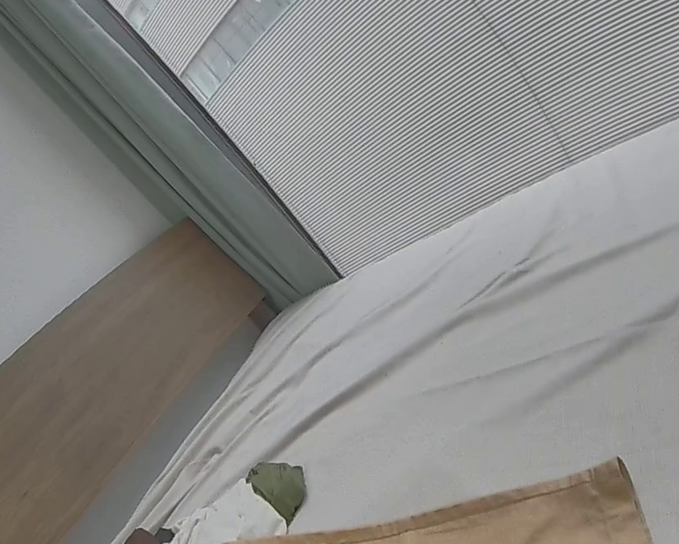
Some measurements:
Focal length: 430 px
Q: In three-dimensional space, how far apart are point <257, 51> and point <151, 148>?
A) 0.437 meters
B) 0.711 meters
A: A)
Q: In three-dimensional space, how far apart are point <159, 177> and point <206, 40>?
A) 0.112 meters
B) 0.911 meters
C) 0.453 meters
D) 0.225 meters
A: C)
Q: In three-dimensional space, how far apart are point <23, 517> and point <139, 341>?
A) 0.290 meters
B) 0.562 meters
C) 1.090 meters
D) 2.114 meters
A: B)
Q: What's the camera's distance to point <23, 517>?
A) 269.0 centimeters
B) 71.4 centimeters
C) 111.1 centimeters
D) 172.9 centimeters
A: B)
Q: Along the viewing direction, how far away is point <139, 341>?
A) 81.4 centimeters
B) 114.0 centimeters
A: B)
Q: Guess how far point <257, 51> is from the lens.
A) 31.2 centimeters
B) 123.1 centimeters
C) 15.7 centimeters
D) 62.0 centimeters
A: B)
